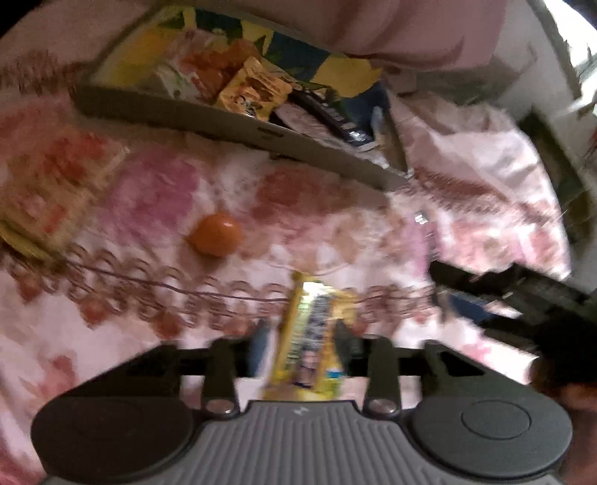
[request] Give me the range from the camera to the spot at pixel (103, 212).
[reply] 15.5 cm.
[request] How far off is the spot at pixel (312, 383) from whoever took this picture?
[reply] 17.2 cm.
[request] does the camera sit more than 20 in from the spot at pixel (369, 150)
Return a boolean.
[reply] False
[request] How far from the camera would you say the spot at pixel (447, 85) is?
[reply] 57.5 cm.
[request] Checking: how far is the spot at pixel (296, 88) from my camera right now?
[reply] 27.4 cm.
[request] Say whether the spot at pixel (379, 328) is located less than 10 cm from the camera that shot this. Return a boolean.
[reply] False
